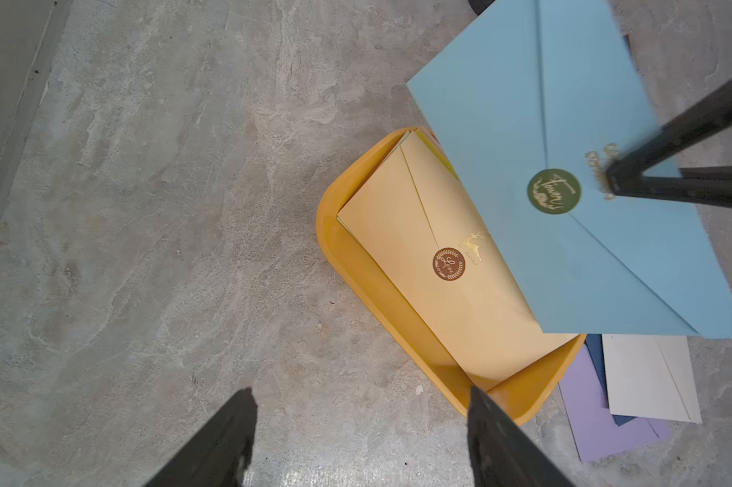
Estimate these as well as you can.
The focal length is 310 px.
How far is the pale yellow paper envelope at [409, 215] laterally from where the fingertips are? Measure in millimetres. Roughly 44 millimetres to the right.
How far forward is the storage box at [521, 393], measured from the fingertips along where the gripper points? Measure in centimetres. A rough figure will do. Approximately 11 centimetres.
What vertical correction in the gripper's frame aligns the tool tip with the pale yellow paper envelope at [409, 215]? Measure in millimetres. It's 36 millimetres down in the gripper's frame.
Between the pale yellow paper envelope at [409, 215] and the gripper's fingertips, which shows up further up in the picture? The pale yellow paper envelope at [409, 215] is further up in the picture.
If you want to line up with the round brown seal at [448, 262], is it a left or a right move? right
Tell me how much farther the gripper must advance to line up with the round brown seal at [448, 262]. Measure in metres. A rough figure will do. About 0.18 metres, forward only.
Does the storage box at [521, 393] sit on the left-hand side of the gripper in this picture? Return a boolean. False
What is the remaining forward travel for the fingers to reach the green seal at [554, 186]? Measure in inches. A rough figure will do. It's 5 inches.
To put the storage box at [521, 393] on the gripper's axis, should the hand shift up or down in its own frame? In the gripper's frame, pointing straight at the storage box at [521, 393] requires the gripper to move down.
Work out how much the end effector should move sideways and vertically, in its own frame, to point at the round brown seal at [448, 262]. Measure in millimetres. Shift 81 millimetres to the right and 71 millimetres down.
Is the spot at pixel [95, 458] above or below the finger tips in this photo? The spot at pixel [95, 458] appears below the finger tips in the photo.
